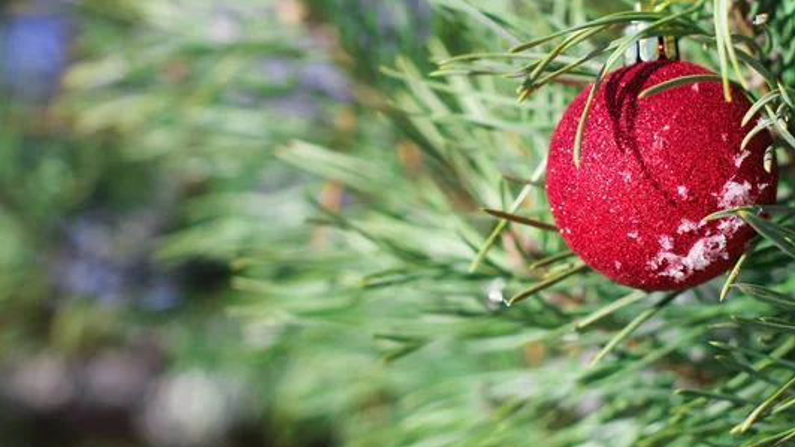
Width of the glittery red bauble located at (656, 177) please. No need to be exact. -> I'd put it at 2in.
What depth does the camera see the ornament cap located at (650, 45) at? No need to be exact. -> It's about 14in away.
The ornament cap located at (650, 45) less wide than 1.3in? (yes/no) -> Yes.
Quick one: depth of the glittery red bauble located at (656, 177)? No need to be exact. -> I'd say 13in.
